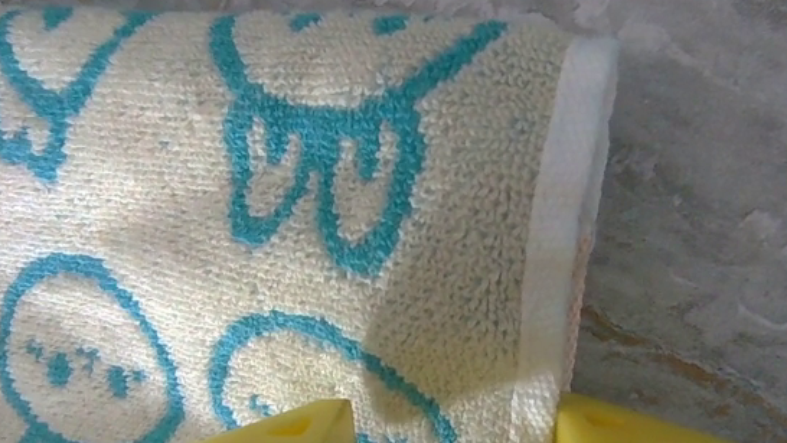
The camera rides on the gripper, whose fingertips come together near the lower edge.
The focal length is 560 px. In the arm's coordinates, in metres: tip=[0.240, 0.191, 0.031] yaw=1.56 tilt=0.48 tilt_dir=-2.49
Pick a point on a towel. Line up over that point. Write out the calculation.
Towel: pixel (252, 215)
Going straight down, the gripper lands at: (447, 423)
Gap right in the picture ~ -0.032 m
Gap up in the picture ~ 0.035 m
Picture right, in the arm's axes = (cos(yaw), sin(yaw)) = (cos(1.56), sin(1.56)) = (0.011, 1.000)
Picture up, in the arm's axes = (-sin(yaw), cos(yaw)) = (-1.000, 0.011)
Move = gap right * picture right + gap up * picture up = -0.032 * (0.011, 1.000) + 0.035 * (-1.000, 0.011) = (-0.035, -0.032) m
Target = tip + move = (0.240, 0.191) + (-0.035, -0.032) = (0.205, 0.159) m
Distance to move = sqrt((-0.035)**2 + (-0.032)**2) = 0.047 m
Lined up already (within 0.02 m)? 0.047 >= 0.02, so no
